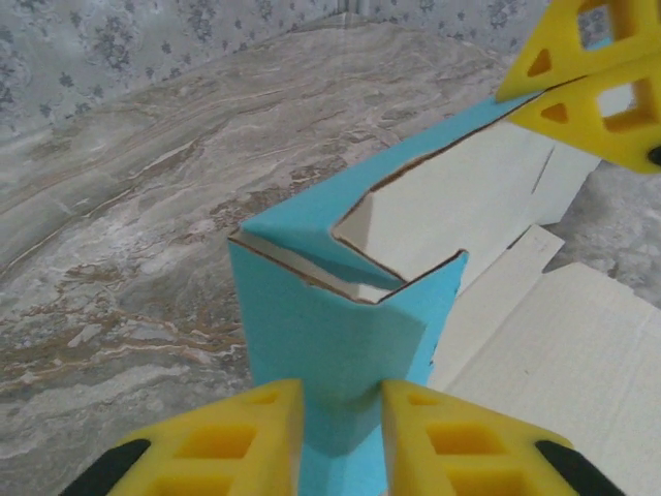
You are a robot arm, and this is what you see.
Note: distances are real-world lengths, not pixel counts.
<question>So how far is the spot at pixel <185, 150> from the spot at pixel <245, 37>? A rough figure will do. Spell it out.</question>
<answer>Eleven inches.</answer>
<question>How far off is the spot at pixel <38, 373> from whoever took this picture? A rough figure will do. Spell it out.</question>
<answer>Seven inches.</answer>
<question>Is the spot at pixel <245, 37> located more distant from the camera compared to the spot at pixel <36, 446>? Return a boolean.</question>
<answer>True</answer>
<question>Please compute the straight-line distance between the spot at pixel <486, 130> and the spot at pixel <86, 183>. A rough figure will do. Spell it out.</question>
<answer>Eleven inches.</answer>
<question>Identify the one closer to the camera: the spot at pixel <185, 150> or the spot at pixel <282, 282>.</question>
<answer>The spot at pixel <282, 282>.</answer>
